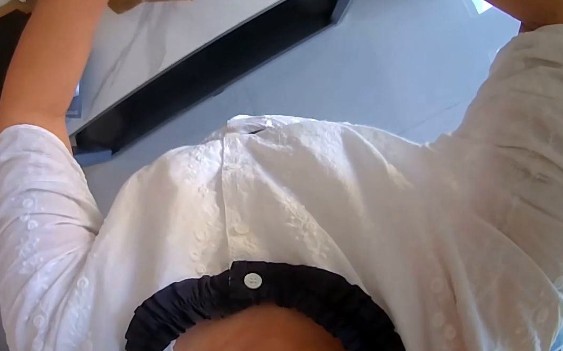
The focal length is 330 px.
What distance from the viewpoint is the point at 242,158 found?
0.907 ft

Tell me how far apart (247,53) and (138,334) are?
125.8 centimetres

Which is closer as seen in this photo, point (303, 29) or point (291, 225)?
point (291, 225)

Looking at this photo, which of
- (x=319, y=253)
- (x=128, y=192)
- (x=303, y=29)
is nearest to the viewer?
(x=319, y=253)

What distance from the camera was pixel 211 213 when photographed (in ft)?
0.744

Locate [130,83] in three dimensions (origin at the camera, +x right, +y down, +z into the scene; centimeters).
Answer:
(-32.3, -19.8, 62.5)

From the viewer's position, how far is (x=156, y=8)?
59.7 cm

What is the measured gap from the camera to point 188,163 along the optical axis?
10.09 inches

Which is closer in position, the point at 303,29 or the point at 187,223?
the point at 187,223

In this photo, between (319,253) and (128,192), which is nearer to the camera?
(319,253)

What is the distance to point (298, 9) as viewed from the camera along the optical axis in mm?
1185

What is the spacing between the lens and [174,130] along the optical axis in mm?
1353

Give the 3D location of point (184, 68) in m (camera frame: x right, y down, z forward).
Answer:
(-0.388, -0.437, 1.232)

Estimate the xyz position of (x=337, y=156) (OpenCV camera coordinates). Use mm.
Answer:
(43, -13, 246)

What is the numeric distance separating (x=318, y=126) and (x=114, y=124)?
117.5cm

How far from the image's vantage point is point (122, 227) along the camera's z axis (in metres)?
0.198

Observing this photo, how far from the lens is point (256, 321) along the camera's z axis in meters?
0.173

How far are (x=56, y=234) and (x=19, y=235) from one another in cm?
2.7

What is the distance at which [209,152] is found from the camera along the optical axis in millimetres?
278

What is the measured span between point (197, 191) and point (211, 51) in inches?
44.21

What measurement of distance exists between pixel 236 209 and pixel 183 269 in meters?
0.066

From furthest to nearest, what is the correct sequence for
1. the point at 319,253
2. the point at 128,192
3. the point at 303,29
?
the point at 303,29
the point at 128,192
the point at 319,253

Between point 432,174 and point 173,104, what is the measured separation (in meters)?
1.263
